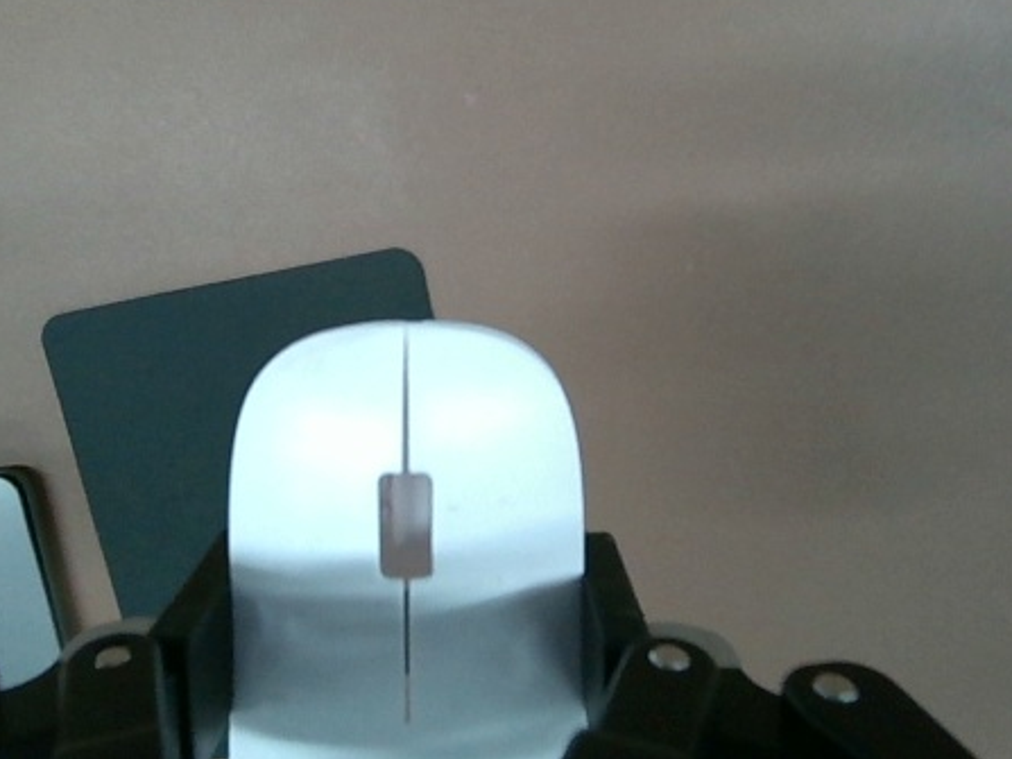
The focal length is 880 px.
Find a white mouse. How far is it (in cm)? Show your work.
Location: (408, 470)
Endpoints: (232, 563), (582, 563)
Size in pixels = 582 − 232 = 350 px
Real size ≈ 5.6 cm
Distance = focal length × real size / size in pixels = 880 × 5.6 / 350 = 14.1 cm
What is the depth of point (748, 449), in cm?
33.7
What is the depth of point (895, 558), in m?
0.338
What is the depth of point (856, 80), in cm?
31.2
